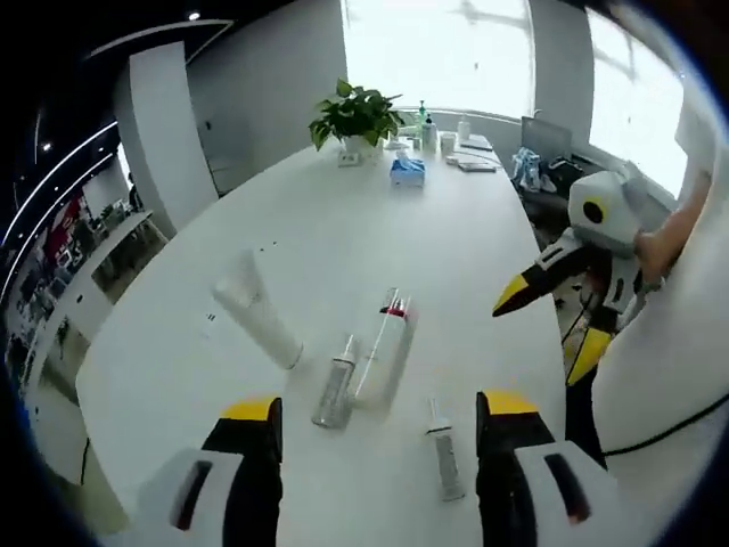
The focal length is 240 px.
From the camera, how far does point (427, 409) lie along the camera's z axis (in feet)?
0.821

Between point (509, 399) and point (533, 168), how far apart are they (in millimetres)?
1487

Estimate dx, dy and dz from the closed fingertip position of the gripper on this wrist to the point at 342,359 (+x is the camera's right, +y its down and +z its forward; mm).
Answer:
(-37, 34, 155)

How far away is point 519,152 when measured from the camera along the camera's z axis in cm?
121.0

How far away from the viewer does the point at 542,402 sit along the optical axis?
227 mm

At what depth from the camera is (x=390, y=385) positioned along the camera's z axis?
0.914 feet

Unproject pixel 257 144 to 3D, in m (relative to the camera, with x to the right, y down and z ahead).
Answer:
(-1.410, -1.742, 2.254)

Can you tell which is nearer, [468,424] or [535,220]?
[468,424]

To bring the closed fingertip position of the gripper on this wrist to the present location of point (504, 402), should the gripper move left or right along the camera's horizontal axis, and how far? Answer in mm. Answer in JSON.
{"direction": "right", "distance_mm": 63}

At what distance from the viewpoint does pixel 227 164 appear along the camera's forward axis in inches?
97.75

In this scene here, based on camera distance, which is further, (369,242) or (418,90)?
(418,90)

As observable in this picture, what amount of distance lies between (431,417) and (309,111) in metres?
2.713

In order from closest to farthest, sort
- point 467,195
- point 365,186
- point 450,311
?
point 450,311 < point 467,195 < point 365,186

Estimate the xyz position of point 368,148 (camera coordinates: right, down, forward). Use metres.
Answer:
(-0.027, -0.555, 0.835)

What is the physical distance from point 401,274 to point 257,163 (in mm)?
2964

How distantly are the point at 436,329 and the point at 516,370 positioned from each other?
12.8 cm

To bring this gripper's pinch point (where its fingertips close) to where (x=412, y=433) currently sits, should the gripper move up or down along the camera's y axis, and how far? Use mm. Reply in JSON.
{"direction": "down", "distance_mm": 111}

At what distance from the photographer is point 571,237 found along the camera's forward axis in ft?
0.596

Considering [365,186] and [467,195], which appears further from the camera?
[365,186]

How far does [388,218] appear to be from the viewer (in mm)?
548

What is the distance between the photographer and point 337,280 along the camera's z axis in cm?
41.4

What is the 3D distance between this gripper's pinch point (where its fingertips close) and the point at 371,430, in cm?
15.9

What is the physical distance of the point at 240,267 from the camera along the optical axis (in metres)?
0.182

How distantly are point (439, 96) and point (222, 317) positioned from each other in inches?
92.18

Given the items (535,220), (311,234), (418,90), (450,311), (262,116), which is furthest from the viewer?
(262,116)

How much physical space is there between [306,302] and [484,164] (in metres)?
0.873

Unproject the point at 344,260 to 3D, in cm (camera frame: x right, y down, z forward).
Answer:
(-5.8, -5.5, 45.2)
